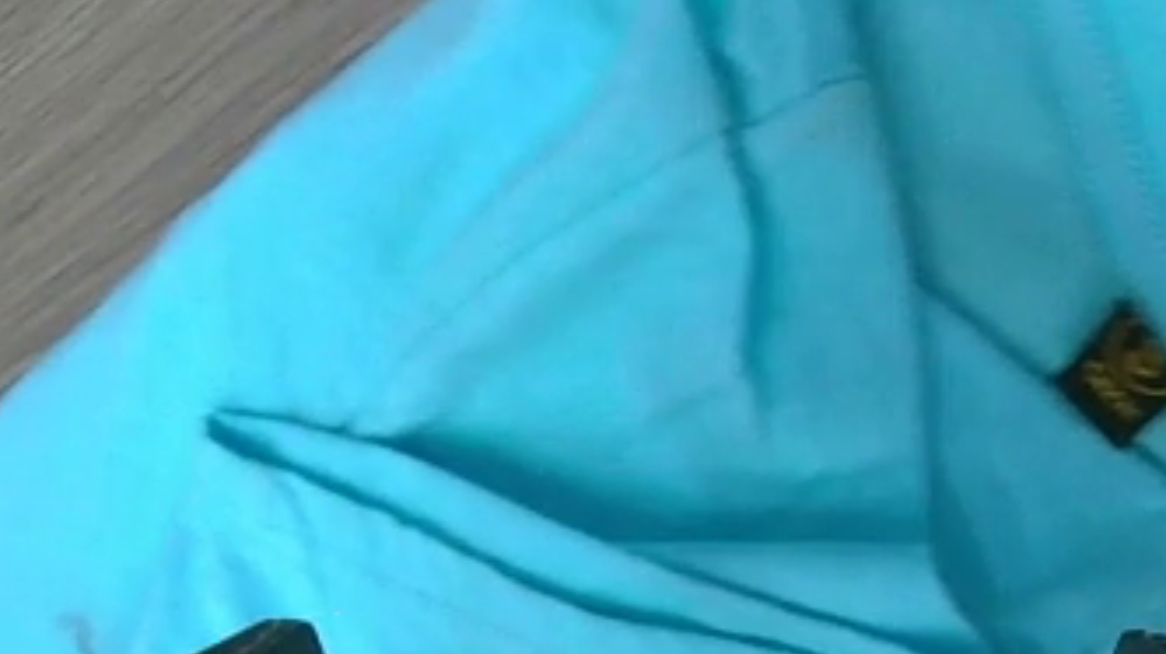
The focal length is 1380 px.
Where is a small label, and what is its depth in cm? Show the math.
Location: (1122, 372)
Edge pixels: (1084, 415), (1161, 338)
Size in pixels = sqrt((1161 - 1084)**2 + (415 - 338)**2) = 109 px
True size ~ 1.6 cm
Distance = focal length * true size / size in pixels = 1380 * 1.6 / 109 = 20.3 cm
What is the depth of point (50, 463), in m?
0.30
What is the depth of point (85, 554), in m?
0.30
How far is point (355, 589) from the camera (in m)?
0.27
